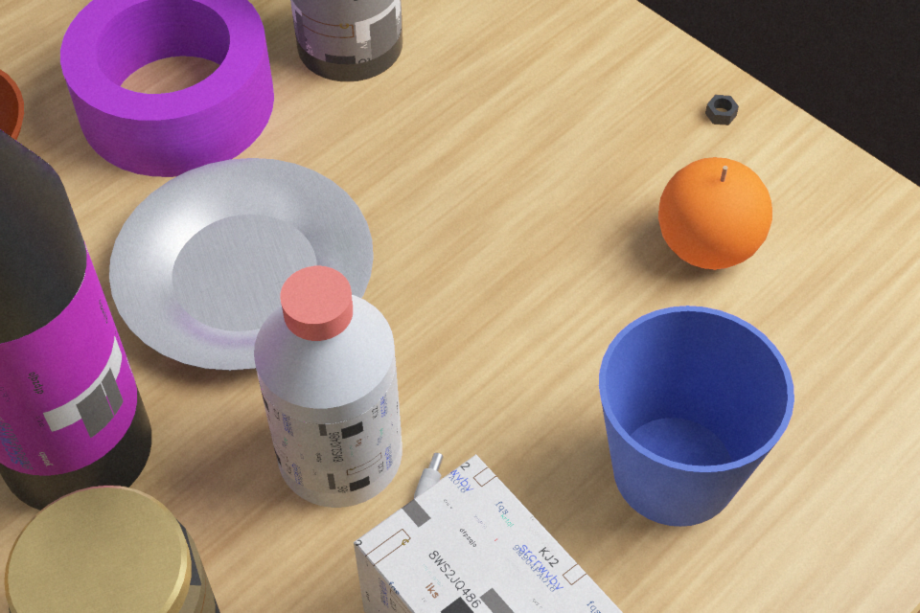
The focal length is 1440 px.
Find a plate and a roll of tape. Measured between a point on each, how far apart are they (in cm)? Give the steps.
Plate: at (230, 255), depth ≈ 78.3 cm
Roll of tape: at (177, 117), depth ≈ 78.2 cm
Offset in the image plane ≈ 8.0 cm
Depth offset = 78.3 - 78.2 = 0.1 cm
Distance = sqrt(offset in the image plane^2 + depth offset^2) = sqrt(8.0^2 + 0.1^2) = 8.0 cm
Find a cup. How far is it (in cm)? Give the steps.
Pixel: (691, 410)
Edges: (618, 488), (749, 323)
Apparent size = sqrt((749 - 618)^2 + (488 - 323)^2) = 211 px
Physical size ≈ 10.1 cm
Distance = focal length * physical size / apparent size = 1440 * 10.1 / 211 = 68.9 cm
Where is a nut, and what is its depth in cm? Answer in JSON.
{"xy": [724, 104], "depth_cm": 84.5}
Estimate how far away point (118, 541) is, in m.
0.586
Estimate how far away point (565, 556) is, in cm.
60.3
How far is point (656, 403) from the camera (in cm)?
71.4
